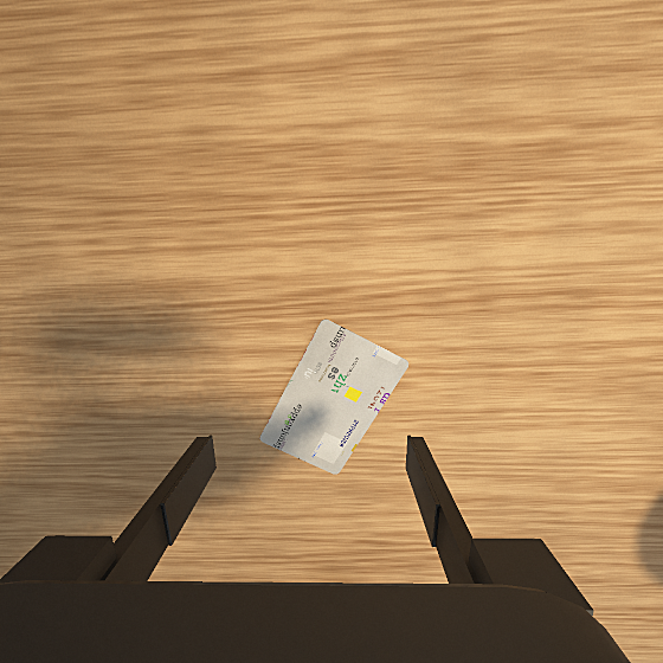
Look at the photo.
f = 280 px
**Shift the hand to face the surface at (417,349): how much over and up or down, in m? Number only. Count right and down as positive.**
0.054, -0.020

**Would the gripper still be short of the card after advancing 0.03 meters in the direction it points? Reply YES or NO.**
YES

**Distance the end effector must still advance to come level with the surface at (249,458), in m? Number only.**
0.060

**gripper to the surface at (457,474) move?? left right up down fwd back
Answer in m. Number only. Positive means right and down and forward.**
0.085, 0.061, 0.059

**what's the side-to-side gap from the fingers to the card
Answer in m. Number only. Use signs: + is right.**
0.008

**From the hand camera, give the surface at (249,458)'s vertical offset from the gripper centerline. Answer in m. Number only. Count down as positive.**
0.052

